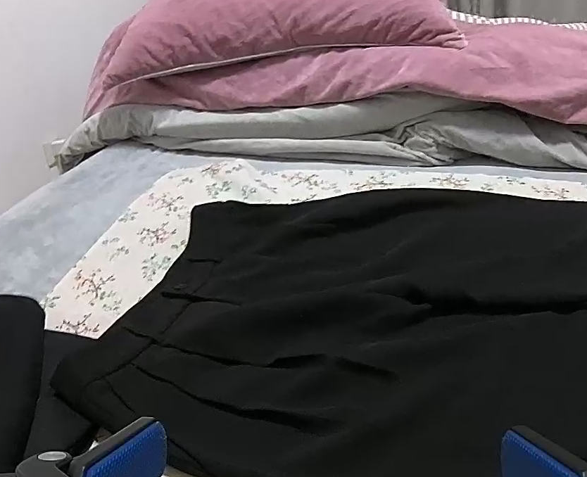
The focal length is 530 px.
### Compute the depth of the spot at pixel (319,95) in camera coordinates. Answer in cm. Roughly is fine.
Roughly 84 centimetres.

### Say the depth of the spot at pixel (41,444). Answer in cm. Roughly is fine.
Roughly 37 centimetres.

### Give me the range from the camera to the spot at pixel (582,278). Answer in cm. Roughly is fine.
Roughly 48 centimetres.

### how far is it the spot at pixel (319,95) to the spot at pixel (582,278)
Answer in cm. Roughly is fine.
Roughly 52 centimetres.

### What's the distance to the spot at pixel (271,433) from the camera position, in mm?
Roughly 369 millimetres.

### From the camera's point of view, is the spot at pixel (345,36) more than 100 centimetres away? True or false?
False.

